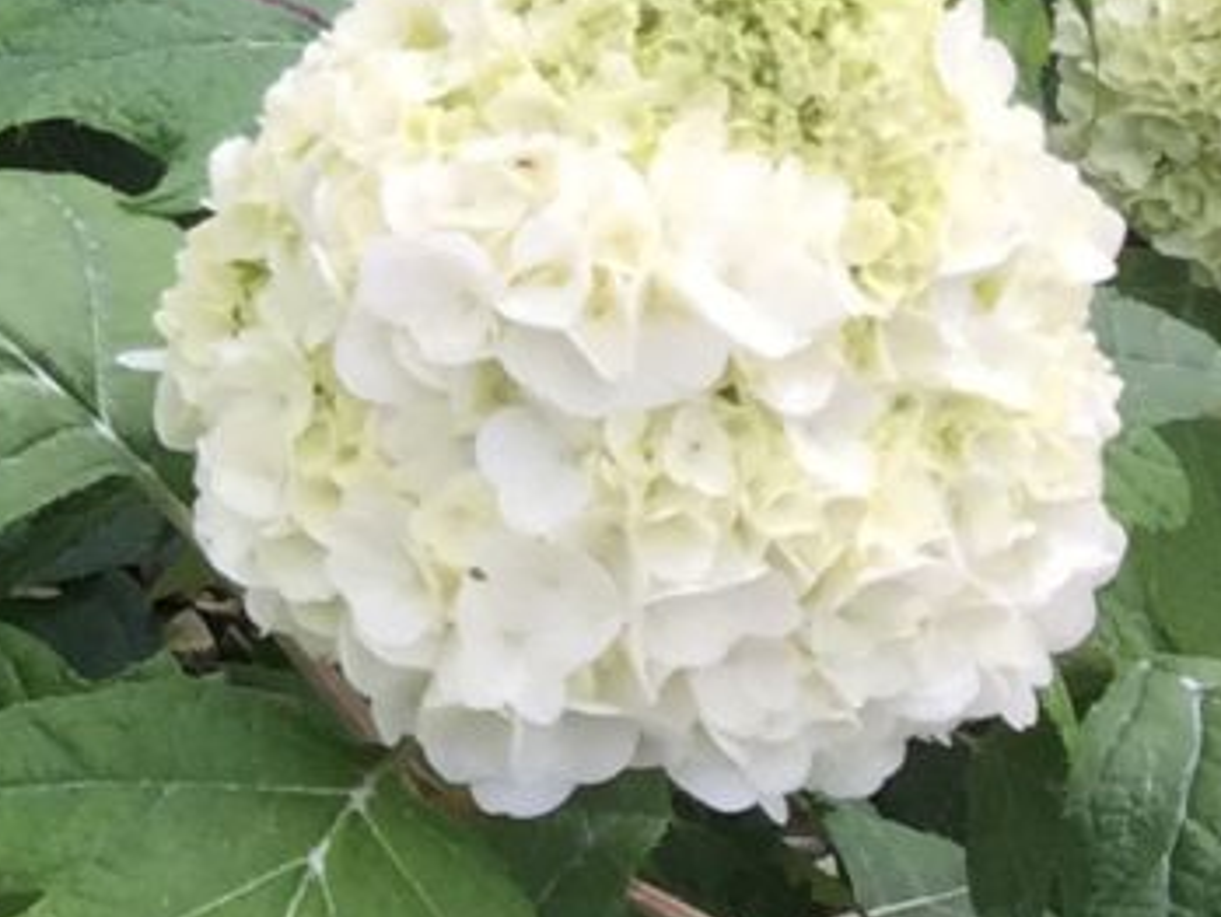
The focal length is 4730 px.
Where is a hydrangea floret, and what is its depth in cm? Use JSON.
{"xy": [655, 348], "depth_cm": 75.3}
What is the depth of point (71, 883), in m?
0.759
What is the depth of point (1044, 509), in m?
0.792
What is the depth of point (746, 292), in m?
0.759
